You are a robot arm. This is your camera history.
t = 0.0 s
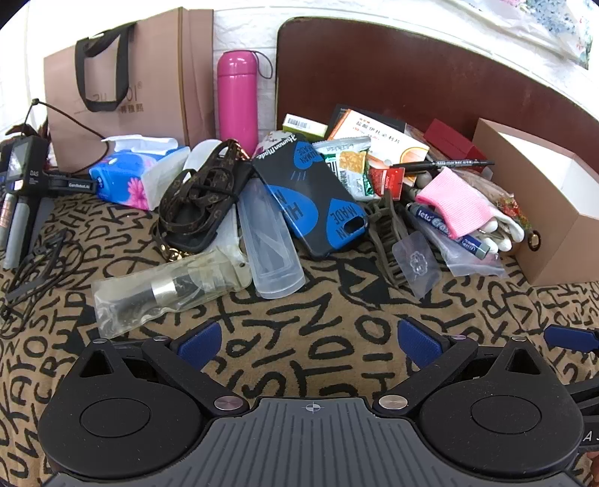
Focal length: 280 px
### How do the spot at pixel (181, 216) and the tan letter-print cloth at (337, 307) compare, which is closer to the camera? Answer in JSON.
{"answer": "tan letter-print cloth at (337, 307)"}

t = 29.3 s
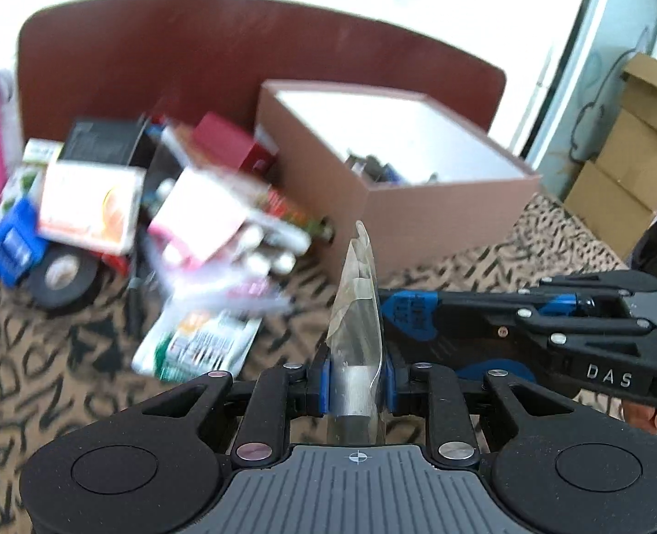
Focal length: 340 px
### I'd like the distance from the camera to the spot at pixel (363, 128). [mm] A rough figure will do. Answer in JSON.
{"answer_mm": 534}

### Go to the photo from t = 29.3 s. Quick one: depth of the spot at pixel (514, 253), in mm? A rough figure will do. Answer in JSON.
{"answer_mm": 457}

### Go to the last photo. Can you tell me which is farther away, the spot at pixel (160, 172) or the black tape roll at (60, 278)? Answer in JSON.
{"answer": "spot at pixel (160, 172)"}

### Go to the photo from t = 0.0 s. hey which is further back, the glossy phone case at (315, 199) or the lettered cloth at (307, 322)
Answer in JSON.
{"answer": "glossy phone case"}

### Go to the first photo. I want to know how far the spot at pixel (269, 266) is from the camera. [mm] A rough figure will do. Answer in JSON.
{"answer_mm": 243}

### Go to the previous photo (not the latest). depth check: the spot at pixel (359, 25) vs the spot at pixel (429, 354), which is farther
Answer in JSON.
{"answer": "spot at pixel (359, 25)"}

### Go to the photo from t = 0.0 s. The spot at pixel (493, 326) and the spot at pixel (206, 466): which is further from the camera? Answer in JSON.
{"answer": "spot at pixel (493, 326)"}

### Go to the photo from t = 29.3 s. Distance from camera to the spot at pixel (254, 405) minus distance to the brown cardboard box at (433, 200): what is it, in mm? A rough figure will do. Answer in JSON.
{"answer_mm": -220}

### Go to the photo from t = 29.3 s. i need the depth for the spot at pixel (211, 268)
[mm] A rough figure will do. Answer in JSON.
{"answer_mm": 263}

